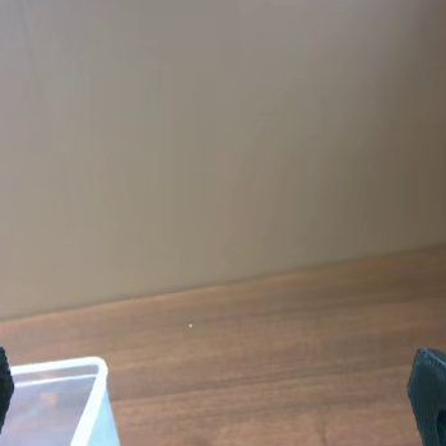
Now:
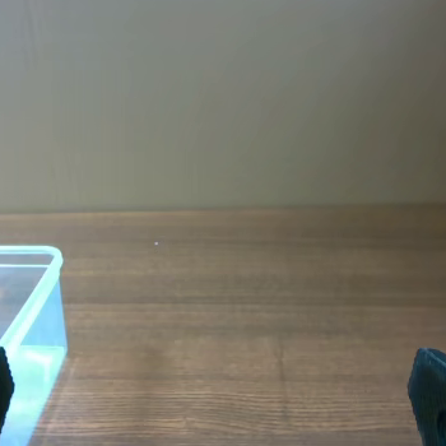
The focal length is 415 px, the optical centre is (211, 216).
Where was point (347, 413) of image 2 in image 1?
out of view
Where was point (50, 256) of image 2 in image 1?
[96, 366]
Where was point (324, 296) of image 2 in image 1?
[358, 361]
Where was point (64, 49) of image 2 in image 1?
[84, 160]
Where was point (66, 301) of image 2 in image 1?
[114, 399]
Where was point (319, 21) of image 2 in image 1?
[308, 97]
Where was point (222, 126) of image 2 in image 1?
[235, 204]
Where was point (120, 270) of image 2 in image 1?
[160, 359]
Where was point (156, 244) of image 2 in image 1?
[190, 326]
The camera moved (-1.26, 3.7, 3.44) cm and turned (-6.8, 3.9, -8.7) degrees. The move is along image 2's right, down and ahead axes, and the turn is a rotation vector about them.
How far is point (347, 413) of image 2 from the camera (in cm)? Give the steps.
In image 1: out of view, so can't triangulate
Depth ~ 30.1 cm
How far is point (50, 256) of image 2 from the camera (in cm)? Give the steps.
In image 1: (96, 366)
Lens distortion: small
Without the rotation = (96, 366) rotated by (6.8, -3.9, 8.7) degrees = (52, 294)
Disparity in y = 294 - 256 = 38 px
Pixels from centre = 294 - 216 = 78 px
Depth = (focal length * move down - pixels from centre * move ahead) / disparity = (415 * 3.7 - 78 * 3.44) / 38 = (1535.5 - 268.32) / 38 = 1267.18 / 38 = 33.3 cm
